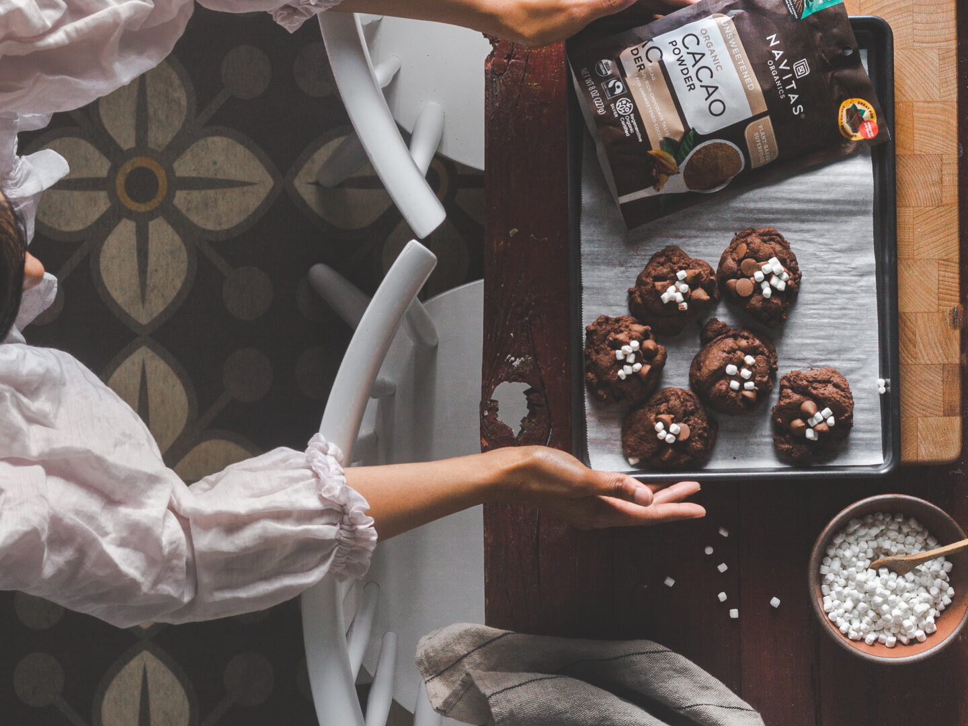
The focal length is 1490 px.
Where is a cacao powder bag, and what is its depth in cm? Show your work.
Pixel: (722, 87)
Endpoints: (595, 135), (854, 42)
Apparent size = √((854 - 595)² + (135 - 42)²) = 275 px
True size ≈ 20.4 cm
Distance from the camera = focal length · true size / apparent size = 1490 · 20.4 / 275 = 110.5 cm
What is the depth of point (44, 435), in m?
0.956
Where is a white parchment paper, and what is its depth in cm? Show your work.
Pixel: (809, 328)
Endpoints: (582, 235), (878, 341)
Apparent size = √((878 - 582)² + (341 - 235)²) = 314 px
True size ≈ 23.9 cm
Distance from the camera = focal length · true size / apparent size = 1490 · 23.9 / 314 = 113.4 cm
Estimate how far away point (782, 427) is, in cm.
111.6
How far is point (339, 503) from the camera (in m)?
0.990
